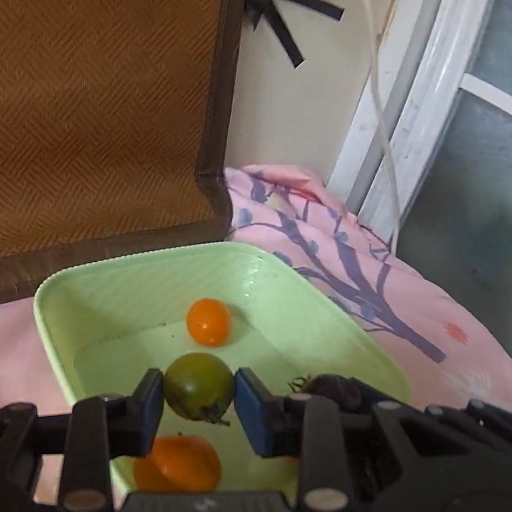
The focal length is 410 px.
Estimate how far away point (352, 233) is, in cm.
48.1
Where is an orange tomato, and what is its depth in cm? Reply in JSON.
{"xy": [208, 321], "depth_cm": 25.7}
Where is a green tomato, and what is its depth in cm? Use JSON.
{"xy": [197, 385], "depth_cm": 13.9}
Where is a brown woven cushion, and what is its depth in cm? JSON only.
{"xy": [19, 92], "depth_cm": 26.2}
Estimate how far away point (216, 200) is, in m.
0.418
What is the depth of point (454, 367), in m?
0.314
